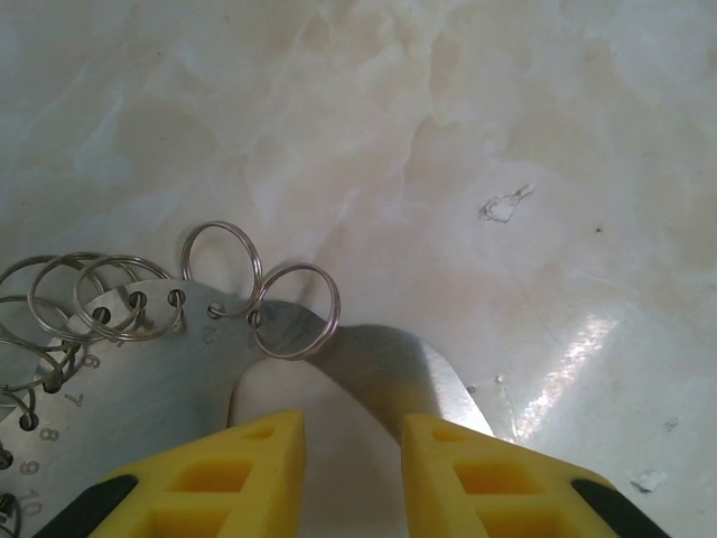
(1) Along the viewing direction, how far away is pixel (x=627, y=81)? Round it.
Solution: 0.12 m
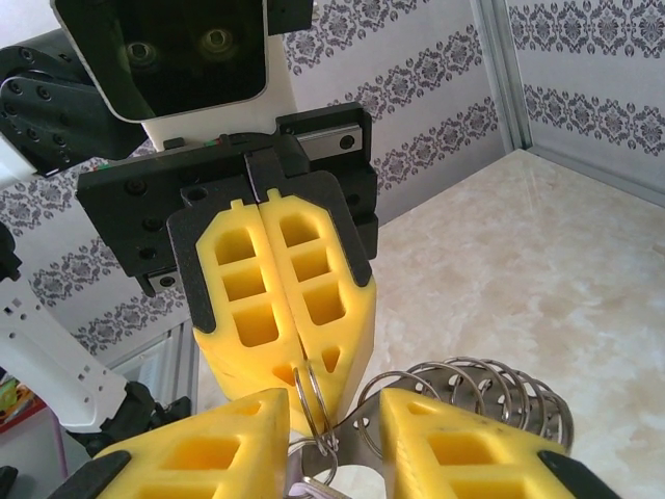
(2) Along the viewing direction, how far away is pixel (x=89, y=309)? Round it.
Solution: 0.77 m
